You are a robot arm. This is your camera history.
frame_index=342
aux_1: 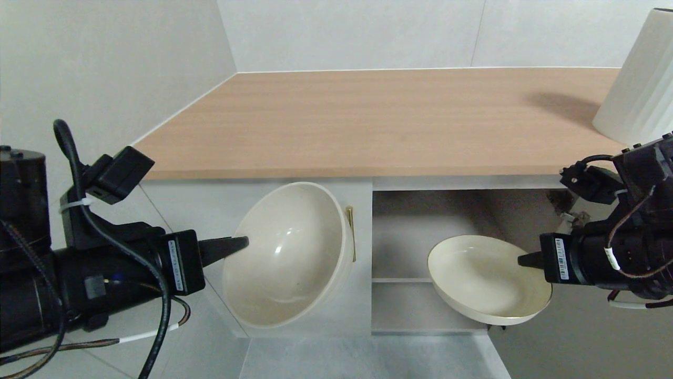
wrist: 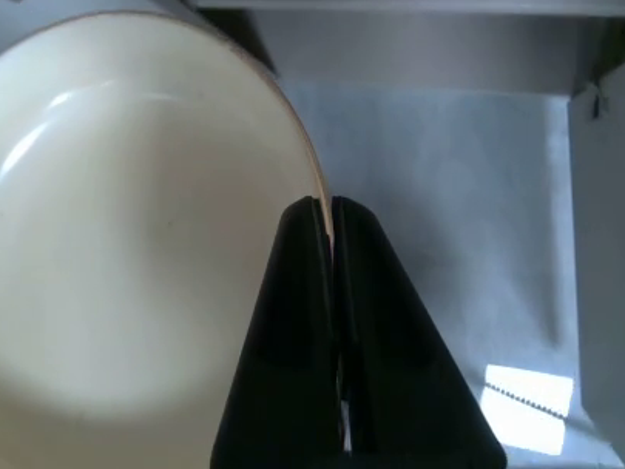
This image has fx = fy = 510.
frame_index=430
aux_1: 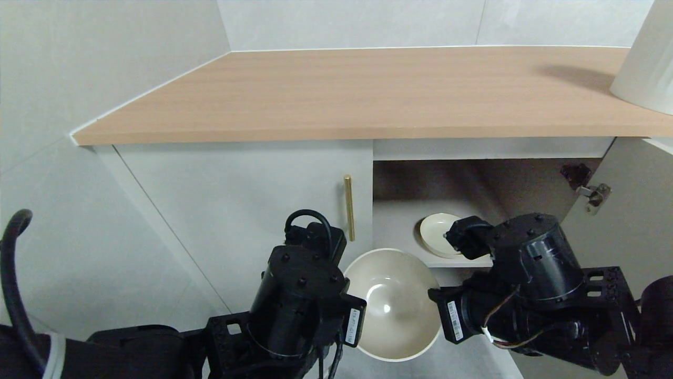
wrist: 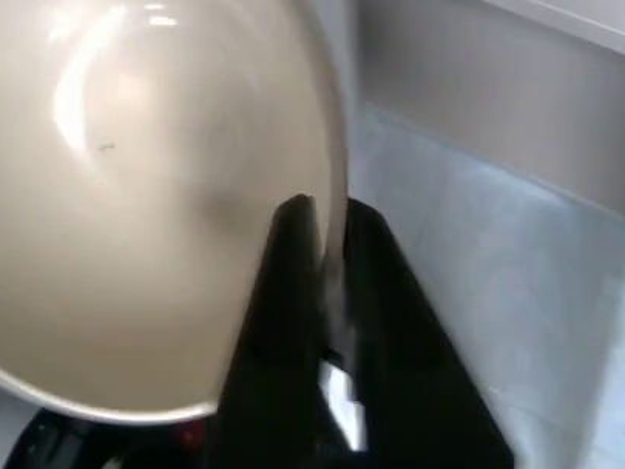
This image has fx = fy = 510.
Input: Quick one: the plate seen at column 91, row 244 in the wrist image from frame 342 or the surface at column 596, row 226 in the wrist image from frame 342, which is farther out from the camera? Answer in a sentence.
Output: The surface at column 596, row 226 in the wrist image from frame 342 is the more distant one.
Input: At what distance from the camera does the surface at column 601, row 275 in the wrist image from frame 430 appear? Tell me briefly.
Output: I'd say 0.647 m.
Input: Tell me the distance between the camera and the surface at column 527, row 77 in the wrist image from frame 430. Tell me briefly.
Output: That's 0.547 m.
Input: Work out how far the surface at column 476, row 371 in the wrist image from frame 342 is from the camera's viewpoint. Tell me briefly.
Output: About 0.808 m from the camera.
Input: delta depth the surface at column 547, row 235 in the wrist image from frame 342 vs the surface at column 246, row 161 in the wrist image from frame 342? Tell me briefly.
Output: That's about 0.612 m.
